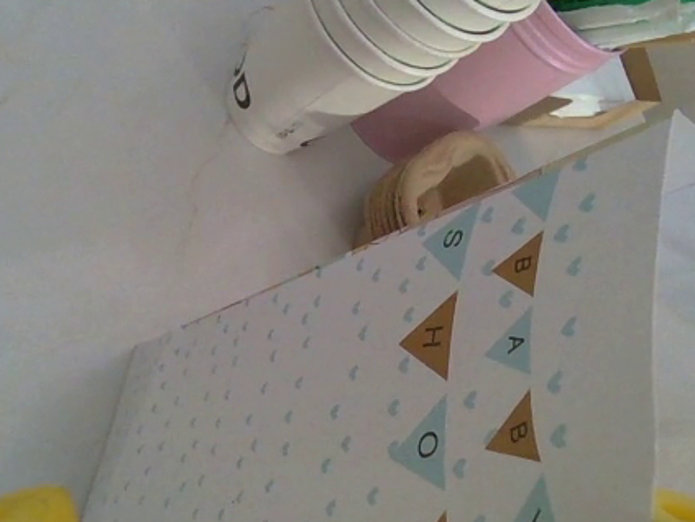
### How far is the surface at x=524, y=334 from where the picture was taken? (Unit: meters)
0.103 m.

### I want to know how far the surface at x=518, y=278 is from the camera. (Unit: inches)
4.4 in.

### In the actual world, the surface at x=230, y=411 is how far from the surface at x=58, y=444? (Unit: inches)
5.5 in.

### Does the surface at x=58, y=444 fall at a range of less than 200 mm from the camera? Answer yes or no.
No.

